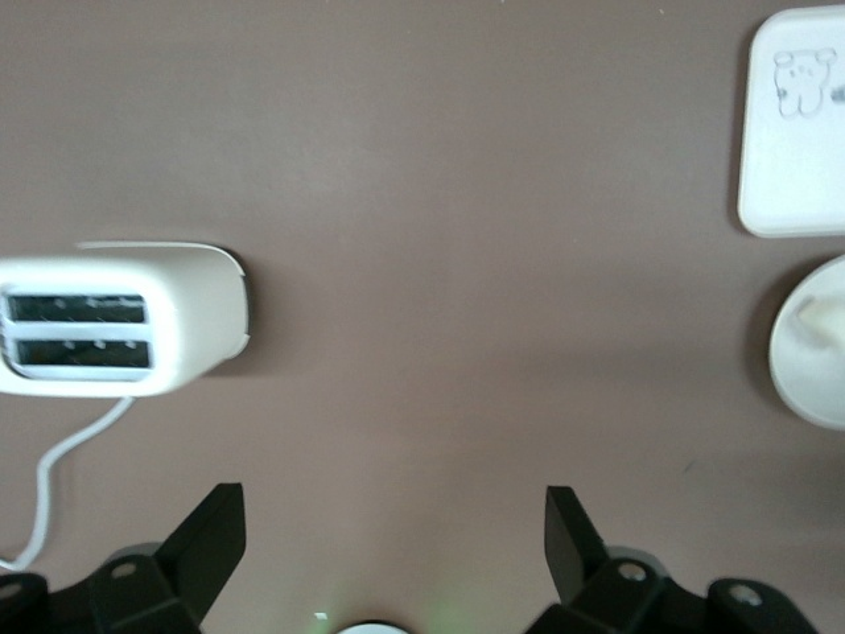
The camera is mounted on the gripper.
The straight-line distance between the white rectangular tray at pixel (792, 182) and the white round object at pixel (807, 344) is 18.3 cm.
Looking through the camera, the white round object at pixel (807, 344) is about 58.0 cm away.
